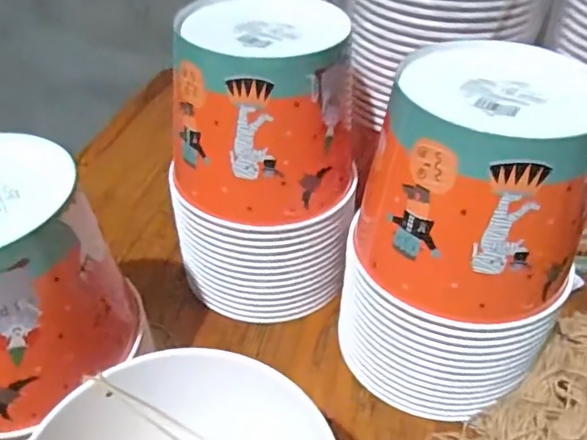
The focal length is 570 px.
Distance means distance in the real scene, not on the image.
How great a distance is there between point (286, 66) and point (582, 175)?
195mm

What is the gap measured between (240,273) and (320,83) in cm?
18.7

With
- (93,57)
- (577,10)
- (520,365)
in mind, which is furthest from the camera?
(93,57)

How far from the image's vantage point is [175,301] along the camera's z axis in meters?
0.539

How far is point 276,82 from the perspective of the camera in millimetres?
391

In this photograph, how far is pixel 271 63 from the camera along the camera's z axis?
0.385m

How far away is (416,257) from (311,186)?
0.112 m

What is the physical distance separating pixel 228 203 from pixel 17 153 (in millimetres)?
153

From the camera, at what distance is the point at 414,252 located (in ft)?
1.197

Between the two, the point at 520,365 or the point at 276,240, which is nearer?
the point at 520,365

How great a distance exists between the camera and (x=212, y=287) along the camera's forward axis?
20.37 inches

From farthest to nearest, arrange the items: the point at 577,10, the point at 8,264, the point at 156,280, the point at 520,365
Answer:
the point at 156,280, the point at 577,10, the point at 520,365, the point at 8,264

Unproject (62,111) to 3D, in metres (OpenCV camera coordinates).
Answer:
(-0.426, -0.199, 1.047)

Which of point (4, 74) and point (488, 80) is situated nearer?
point (488, 80)

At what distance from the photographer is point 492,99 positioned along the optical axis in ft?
1.175

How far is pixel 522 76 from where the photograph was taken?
38.1cm

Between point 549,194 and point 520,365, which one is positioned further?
point 520,365

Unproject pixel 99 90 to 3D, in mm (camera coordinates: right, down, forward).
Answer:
(-346, -231, 1021)

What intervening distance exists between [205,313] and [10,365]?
220 mm

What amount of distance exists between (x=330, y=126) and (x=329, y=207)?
71 millimetres

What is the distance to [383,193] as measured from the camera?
379 mm

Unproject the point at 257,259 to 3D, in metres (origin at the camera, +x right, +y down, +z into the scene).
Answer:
(-0.031, 0.035, 0.493)

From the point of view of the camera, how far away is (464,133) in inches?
12.47
